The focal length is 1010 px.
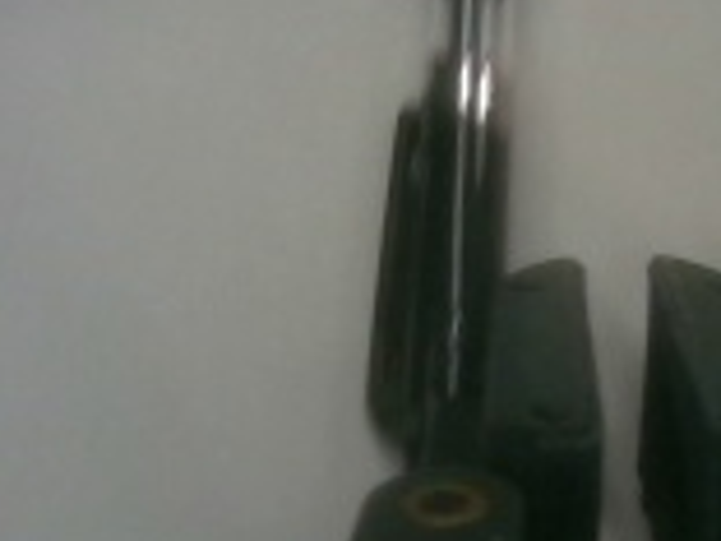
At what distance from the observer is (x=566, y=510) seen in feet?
0.23

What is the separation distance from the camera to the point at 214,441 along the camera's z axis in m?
0.13

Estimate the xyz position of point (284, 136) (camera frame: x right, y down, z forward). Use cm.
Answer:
(-1.0, -1.8, 13.9)

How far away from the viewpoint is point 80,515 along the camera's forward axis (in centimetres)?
13.0

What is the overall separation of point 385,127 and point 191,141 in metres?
0.03

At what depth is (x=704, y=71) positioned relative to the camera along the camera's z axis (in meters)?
0.13

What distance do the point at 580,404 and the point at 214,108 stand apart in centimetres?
8.4

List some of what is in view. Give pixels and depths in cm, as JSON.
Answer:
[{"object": "pen", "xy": [459, 113], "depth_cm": 13.2}]

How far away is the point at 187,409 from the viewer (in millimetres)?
130

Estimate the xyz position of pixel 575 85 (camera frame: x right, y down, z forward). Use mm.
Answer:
(29, -24, 130)

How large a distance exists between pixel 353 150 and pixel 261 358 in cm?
3.0

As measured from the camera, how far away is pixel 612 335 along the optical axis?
0.365 ft

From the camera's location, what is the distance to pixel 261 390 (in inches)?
5.06

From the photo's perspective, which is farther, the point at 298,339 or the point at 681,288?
the point at 298,339

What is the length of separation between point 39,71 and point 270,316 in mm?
54

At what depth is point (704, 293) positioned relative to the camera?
8.7 cm

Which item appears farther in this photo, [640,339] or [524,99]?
[524,99]

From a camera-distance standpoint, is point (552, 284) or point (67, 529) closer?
point (552, 284)
